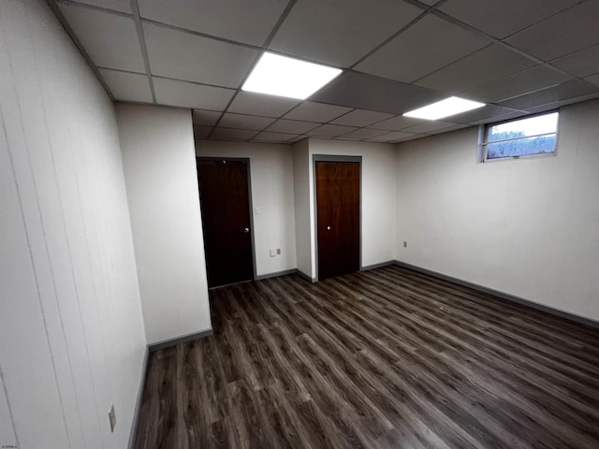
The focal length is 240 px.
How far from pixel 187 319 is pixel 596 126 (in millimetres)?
4859

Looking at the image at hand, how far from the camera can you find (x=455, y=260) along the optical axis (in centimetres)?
403

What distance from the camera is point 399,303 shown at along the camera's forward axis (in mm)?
3428

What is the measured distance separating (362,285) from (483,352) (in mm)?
1888

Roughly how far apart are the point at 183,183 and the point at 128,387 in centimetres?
176

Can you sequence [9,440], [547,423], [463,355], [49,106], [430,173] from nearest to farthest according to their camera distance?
[9,440]
[49,106]
[547,423]
[463,355]
[430,173]

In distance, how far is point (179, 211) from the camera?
252 cm

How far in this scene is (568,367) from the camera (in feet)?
7.02

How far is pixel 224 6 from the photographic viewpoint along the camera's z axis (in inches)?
43.8

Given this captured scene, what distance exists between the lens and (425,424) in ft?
5.50

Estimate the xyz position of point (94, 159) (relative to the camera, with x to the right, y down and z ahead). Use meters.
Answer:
(-1.26, -0.40, 1.49)

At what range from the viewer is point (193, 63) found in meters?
1.58

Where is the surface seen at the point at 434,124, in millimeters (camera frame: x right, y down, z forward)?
(1882, -1387, 3381)

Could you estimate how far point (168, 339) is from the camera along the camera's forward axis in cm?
262

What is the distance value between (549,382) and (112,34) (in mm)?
3858

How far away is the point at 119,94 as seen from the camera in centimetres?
203

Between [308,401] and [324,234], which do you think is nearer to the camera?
[308,401]

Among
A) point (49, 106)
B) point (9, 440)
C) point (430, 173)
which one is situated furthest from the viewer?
point (430, 173)

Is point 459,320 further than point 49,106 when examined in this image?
Yes

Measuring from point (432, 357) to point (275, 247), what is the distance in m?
2.94

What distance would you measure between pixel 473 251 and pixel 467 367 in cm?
216

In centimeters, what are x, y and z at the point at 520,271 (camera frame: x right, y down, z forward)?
(298, 64, 327)

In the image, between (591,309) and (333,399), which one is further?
(591,309)
